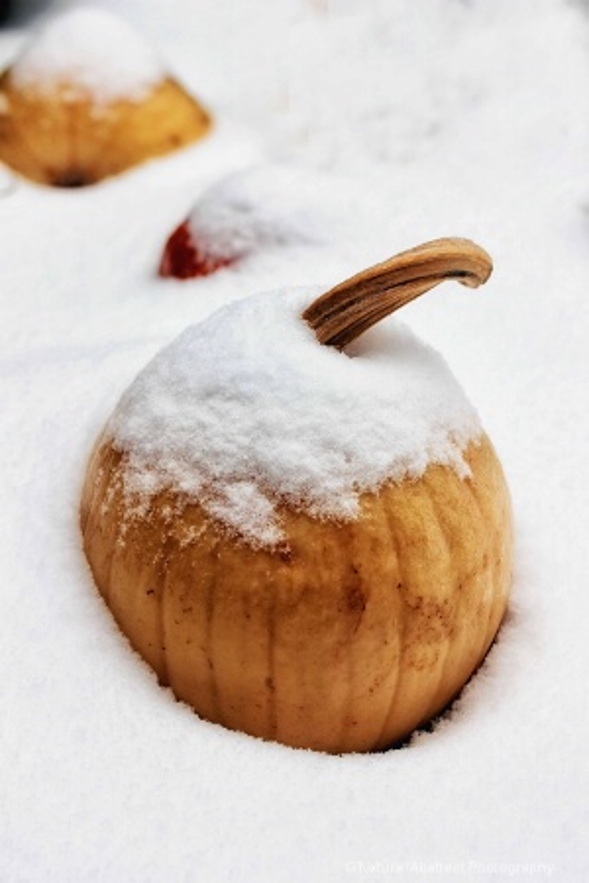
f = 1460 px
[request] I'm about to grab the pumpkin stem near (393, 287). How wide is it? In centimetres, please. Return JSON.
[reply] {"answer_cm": 2.3}
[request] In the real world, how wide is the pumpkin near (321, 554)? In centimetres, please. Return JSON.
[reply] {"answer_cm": 21.4}
